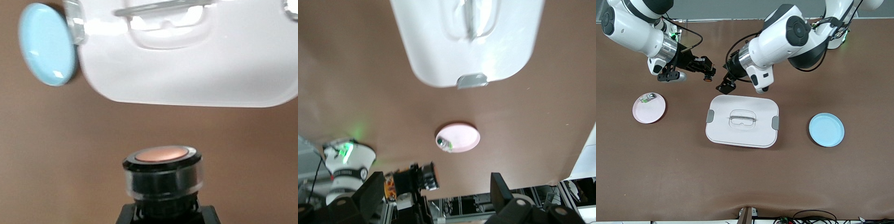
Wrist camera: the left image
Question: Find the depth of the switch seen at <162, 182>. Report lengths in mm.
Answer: Approximately 133 mm

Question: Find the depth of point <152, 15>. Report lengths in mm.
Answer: Approximately 387 mm

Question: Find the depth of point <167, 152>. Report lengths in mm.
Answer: Approximately 155 mm

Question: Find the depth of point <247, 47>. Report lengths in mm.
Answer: Approximately 321 mm

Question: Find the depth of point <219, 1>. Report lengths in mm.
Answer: Approximately 325 mm

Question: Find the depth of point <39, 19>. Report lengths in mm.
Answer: Approximately 744 mm

